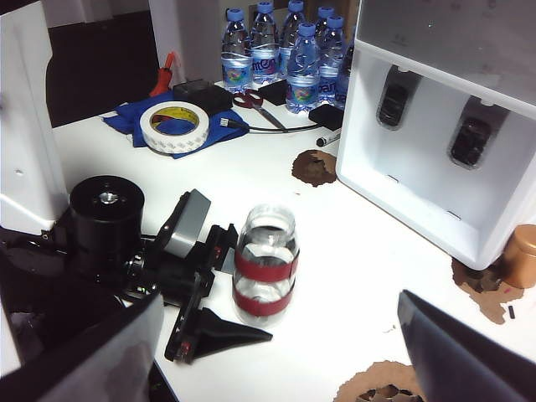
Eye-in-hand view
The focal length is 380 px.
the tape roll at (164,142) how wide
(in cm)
Around 10.8 centimeters across.
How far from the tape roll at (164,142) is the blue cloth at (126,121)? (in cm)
approx 14.6 centimeters
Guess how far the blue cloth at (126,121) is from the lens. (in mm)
Roughly 721 millimeters.
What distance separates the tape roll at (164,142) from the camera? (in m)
Somewhere near 0.628 meters.
